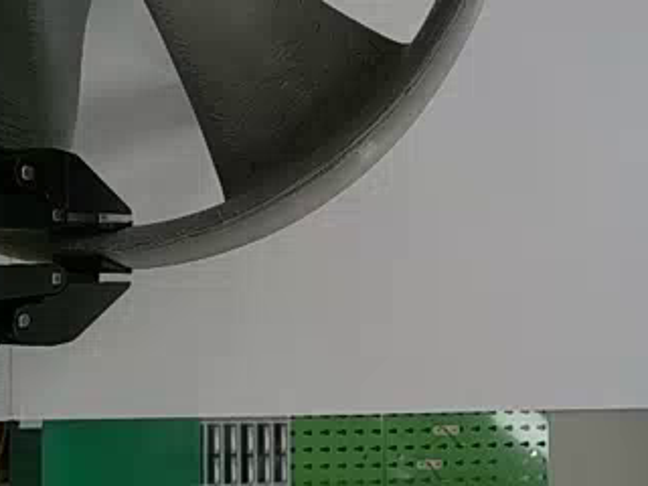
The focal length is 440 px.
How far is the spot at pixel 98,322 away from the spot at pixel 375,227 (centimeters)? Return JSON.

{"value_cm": 26.3}

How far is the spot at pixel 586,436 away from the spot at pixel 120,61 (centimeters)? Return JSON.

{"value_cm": 158.6}

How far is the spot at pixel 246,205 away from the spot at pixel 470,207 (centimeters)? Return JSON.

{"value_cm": 31.8}

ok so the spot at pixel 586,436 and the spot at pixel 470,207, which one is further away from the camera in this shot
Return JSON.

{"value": "spot at pixel 586,436"}

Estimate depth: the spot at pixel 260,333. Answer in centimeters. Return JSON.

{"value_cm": 39.2}

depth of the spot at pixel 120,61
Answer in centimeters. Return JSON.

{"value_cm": 38.6}

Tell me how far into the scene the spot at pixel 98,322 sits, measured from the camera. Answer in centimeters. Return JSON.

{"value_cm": 38.0}

